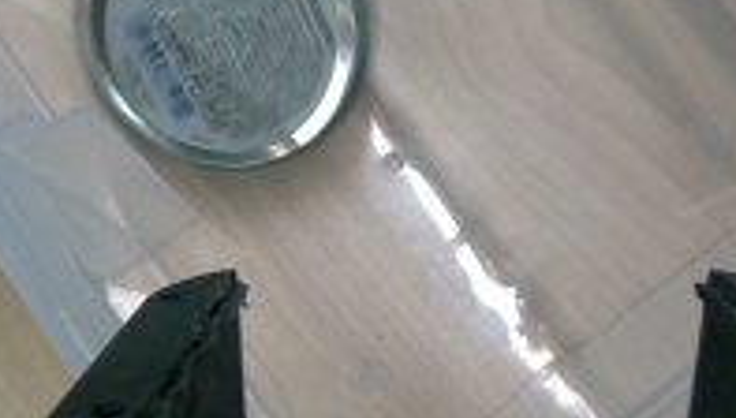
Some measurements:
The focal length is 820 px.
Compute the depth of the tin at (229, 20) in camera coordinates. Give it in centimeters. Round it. The tin at (229, 20) sits about 24 cm away.
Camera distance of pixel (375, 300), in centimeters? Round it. Maybe 22 cm.
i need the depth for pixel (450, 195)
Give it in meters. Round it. The depth is 0.23 m.
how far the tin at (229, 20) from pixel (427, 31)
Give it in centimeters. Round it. Somewhere around 6 cm.
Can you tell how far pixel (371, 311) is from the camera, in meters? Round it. It's 0.22 m away.
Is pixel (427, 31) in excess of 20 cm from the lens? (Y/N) Y
